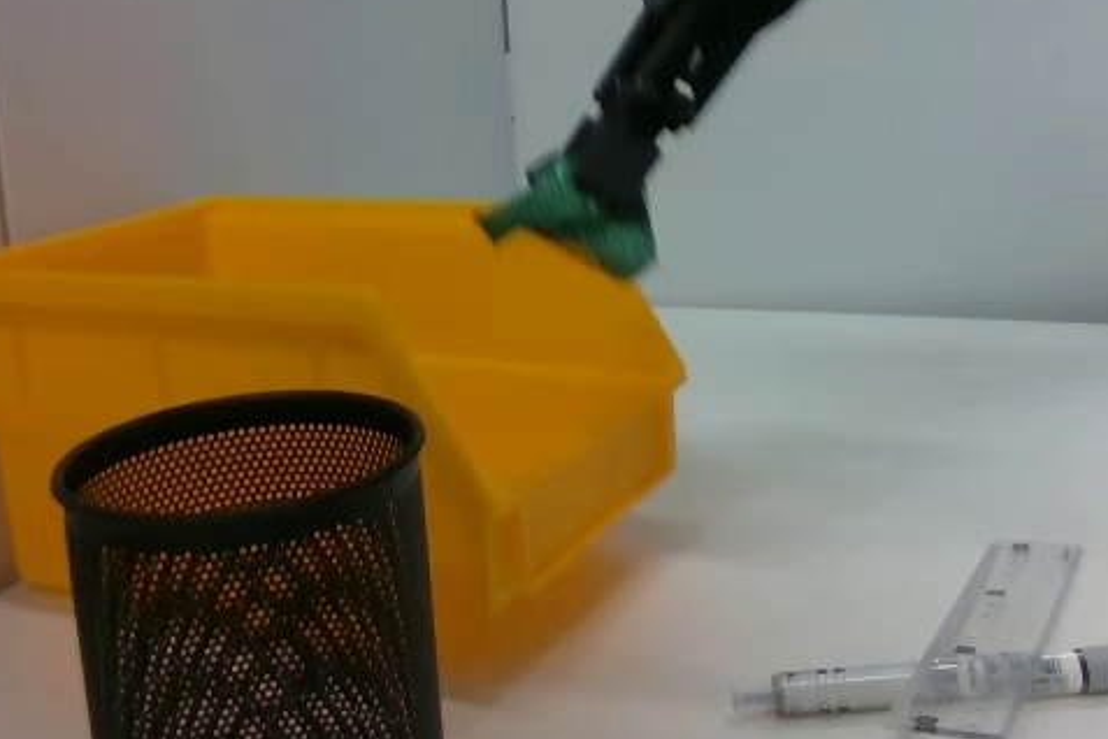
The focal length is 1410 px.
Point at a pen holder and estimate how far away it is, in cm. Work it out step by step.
Pixel: (249, 531)
Edge pixels: (76, 608), (428, 584)
Size in pixels = √((428 − 76)² + (608 − 584)²) = 353 px
Physical size ≈ 7.5 cm
Depth = focal length × physical size / size in pixels = 1410 × 7.5 / 353 = 30.0 cm
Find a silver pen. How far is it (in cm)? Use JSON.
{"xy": [1090, 670], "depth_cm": 38.7}
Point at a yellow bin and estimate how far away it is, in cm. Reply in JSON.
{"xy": [537, 368], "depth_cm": 52.1}
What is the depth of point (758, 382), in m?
0.69
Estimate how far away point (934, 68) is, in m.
0.78
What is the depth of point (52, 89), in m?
0.53
